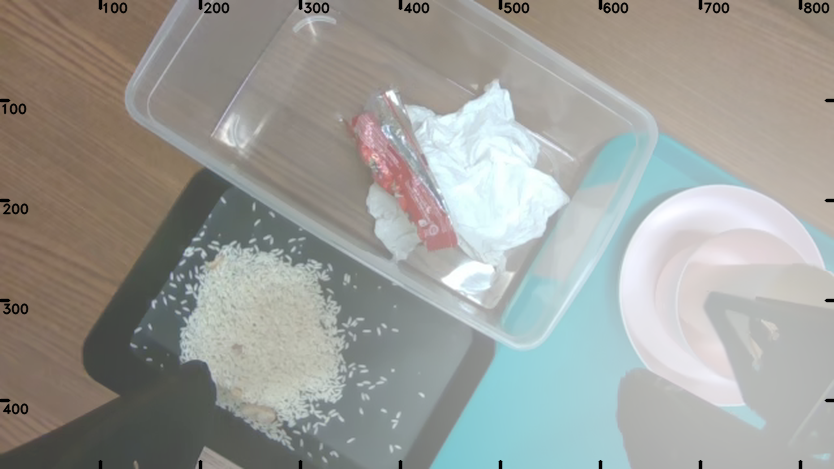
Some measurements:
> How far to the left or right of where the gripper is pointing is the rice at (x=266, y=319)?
0.128m to the left.
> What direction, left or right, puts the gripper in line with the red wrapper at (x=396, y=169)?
Left.
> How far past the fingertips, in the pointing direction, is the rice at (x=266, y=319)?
0.215m.
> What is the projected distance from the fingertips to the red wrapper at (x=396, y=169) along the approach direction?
0.243m.
